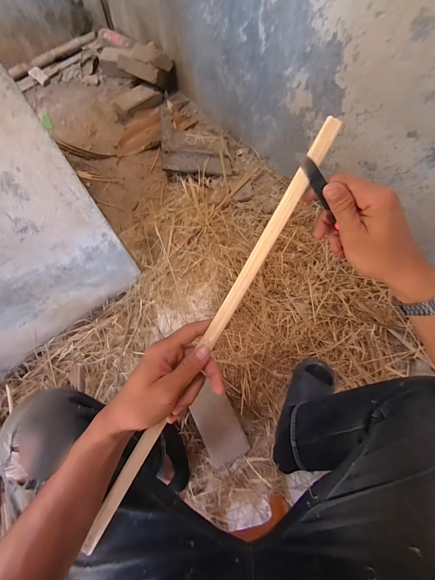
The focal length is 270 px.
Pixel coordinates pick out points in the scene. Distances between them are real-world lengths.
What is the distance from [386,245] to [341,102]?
68.5 centimetres

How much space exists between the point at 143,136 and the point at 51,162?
0.882 meters

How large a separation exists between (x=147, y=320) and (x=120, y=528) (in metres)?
0.588

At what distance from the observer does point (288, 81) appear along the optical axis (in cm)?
83.4

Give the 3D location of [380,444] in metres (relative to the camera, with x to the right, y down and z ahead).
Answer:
(0.226, 0.214, 0.372)

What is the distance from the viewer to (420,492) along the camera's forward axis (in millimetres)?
329

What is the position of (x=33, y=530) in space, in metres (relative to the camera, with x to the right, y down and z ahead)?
(-0.190, 0.247, 0.277)

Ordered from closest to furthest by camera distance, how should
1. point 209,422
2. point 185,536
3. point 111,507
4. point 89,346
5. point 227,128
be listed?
1. point 111,507
2. point 185,536
3. point 209,422
4. point 89,346
5. point 227,128

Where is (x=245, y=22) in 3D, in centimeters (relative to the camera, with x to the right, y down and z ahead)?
(8.6, -82.3, 82.5)

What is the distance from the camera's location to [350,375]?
803 mm

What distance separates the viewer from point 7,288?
23.31 inches

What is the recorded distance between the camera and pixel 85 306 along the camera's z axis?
33.81 inches

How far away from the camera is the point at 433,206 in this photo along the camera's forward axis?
2.313 feet

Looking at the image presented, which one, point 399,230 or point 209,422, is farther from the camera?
point 209,422

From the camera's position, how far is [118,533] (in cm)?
36.0

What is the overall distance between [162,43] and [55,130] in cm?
61.5

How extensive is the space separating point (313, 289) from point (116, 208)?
81.2 centimetres

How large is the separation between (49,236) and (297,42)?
82.7cm

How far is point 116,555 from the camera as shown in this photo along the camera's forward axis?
1.166ft

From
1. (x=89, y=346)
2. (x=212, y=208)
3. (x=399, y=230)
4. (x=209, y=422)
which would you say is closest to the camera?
(x=399, y=230)

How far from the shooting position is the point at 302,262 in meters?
0.901

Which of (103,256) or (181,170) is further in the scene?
(181,170)

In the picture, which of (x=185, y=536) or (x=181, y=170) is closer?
(x=185, y=536)
